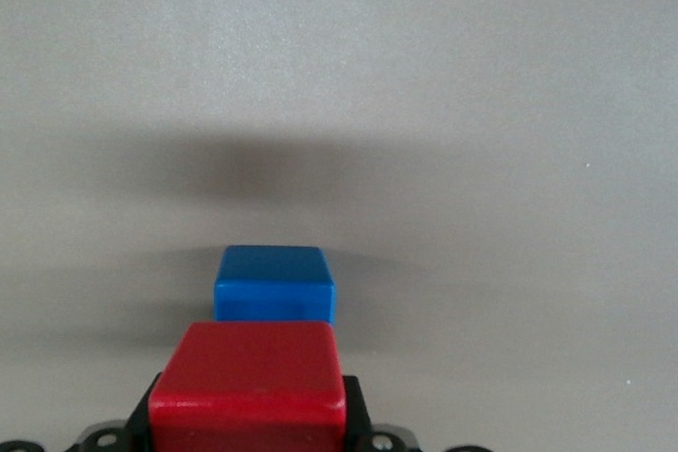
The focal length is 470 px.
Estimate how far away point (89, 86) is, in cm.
21.2
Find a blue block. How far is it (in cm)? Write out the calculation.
Position in the image: (265, 284)
Edges: (215, 282), (334, 285)
Apparent size = √((334 − 215)² + (285 − 282)²) = 119 px
True size ≈ 4.8 cm
Distance from the camera = focal length × true size / apparent size = 470 × 4.8 / 119 = 19.0 cm
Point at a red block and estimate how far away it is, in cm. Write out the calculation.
Position in the image: (248, 396)
Edges: (150, 420), (345, 420)
Apparent size = 345 − 150 = 195 px
True size ≈ 4.8 cm
Distance from the camera = focal length × true size / apparent size = 470 × 4.8 / 195 = 11.6 cm
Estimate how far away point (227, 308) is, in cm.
19.1
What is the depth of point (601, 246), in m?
0.245
